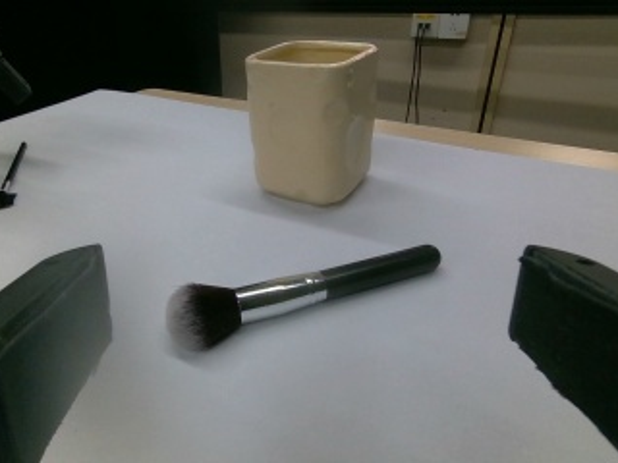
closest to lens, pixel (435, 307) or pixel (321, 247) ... Pixel (435, 307)
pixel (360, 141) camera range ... 13.0 in
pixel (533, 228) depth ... 12.1 in
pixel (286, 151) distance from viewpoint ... 12.4 in
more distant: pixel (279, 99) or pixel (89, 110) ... Pixel (89, 110)
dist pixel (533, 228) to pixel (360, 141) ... 5.4 in
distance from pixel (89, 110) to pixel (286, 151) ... 16.1 in
